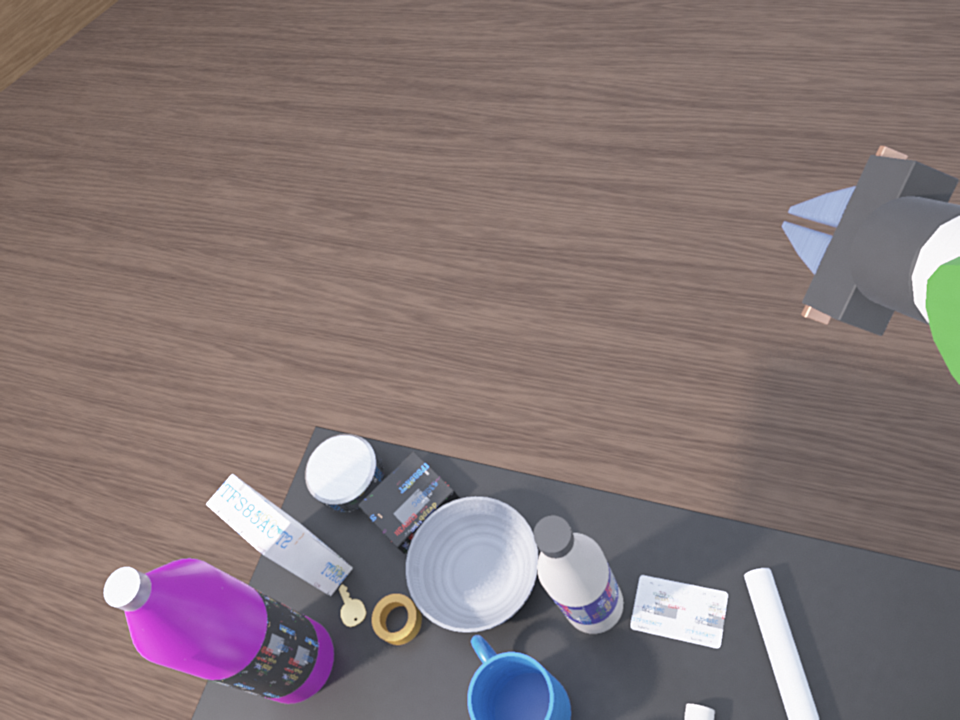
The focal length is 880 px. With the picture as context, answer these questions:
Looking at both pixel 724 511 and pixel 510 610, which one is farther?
pixel 724 511

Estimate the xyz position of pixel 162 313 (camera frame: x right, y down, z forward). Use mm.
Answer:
(-894, -131, 2478)

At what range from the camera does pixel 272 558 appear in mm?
841

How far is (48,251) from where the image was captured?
2.721 meters

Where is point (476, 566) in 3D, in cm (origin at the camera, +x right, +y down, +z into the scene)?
(-0.4, 21.9, 93.3)

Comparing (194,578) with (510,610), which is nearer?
(194,578)

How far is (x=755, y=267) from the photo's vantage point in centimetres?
207.1

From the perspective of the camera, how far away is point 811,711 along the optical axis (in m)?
0.773

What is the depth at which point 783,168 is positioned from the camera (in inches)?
85.94

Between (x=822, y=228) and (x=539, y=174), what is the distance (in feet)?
2.417

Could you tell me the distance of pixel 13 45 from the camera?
123.22 inches

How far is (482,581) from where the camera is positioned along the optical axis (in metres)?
0.923

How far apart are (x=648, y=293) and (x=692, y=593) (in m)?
1.318

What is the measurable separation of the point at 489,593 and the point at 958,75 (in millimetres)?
1972

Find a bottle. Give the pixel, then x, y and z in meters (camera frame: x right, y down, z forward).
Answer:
(222, 630), at (-0.214, 0.225, 0.731)

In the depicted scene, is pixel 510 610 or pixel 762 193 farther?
pixel 762 193

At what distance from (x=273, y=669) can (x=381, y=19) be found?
2.457 m

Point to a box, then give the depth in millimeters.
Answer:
(278,535), 832 millimeters

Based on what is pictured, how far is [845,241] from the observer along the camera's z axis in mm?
523
